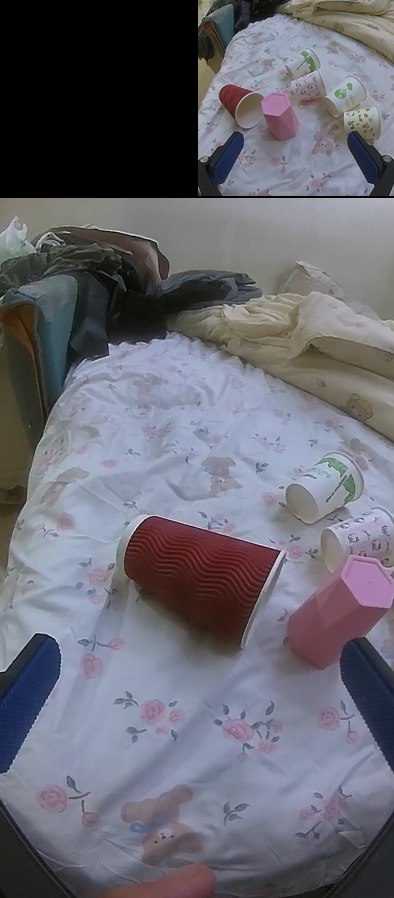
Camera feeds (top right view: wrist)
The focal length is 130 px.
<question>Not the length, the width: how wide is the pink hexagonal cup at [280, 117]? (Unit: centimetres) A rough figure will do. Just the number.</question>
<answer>5</answer>
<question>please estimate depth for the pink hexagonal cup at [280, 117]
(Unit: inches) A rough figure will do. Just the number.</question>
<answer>8</answer>
